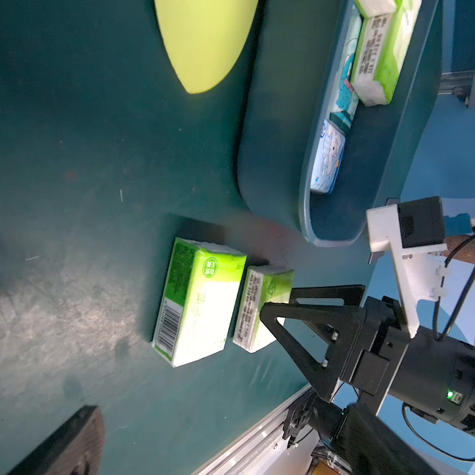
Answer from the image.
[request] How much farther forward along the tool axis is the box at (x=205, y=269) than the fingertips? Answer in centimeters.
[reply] about 8.1 cm
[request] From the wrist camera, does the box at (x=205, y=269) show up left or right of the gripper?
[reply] left
